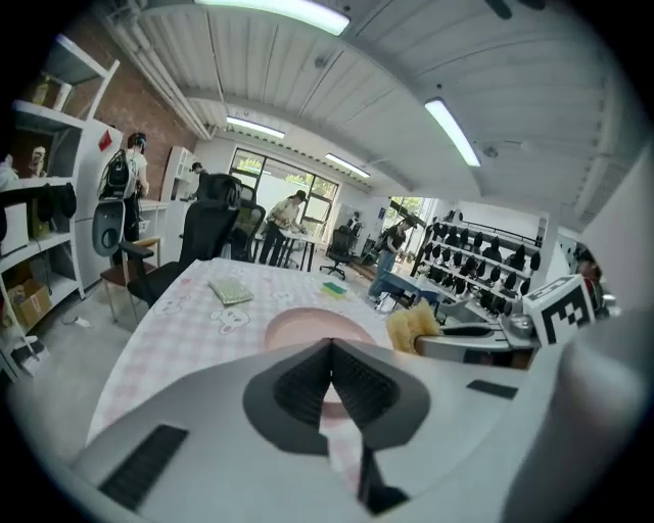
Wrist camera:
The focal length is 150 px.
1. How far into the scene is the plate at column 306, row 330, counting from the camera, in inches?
13.5 in
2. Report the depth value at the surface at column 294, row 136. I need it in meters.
3.044 m
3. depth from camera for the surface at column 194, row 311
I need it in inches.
10.8 in
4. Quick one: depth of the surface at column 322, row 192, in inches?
187.6 in
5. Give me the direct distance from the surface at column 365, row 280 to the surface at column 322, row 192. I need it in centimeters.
310.5 cm
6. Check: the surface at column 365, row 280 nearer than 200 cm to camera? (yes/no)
no
